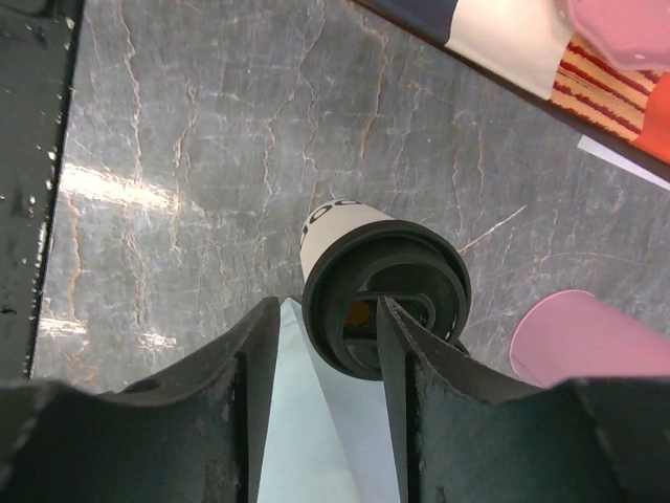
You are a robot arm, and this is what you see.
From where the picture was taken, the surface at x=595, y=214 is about 35.8 centimetres away.
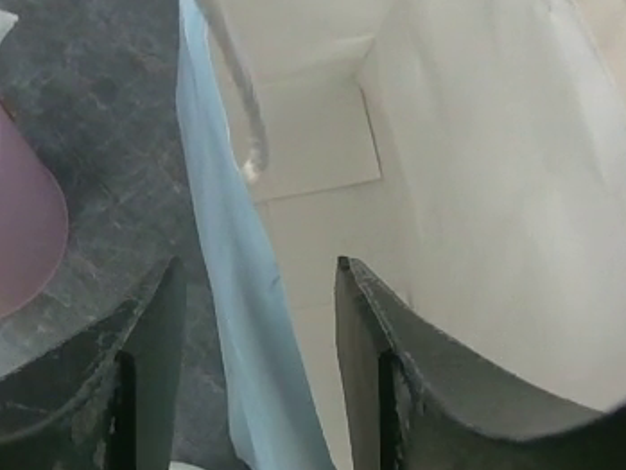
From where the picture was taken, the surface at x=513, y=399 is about 8.0 centimetres away.
